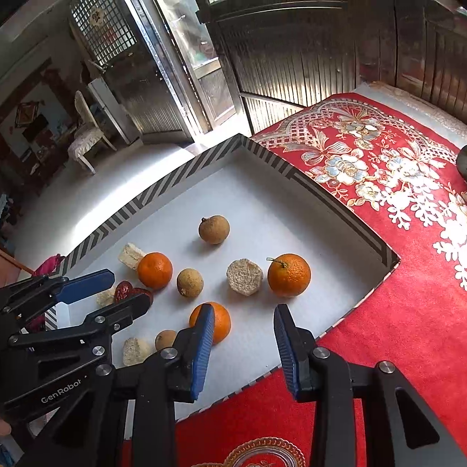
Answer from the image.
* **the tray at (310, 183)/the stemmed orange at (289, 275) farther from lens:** the tray
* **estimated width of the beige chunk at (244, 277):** 3.0 cm
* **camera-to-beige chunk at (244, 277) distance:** 17.0 cm
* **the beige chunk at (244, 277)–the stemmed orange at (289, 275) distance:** 3.7 cm
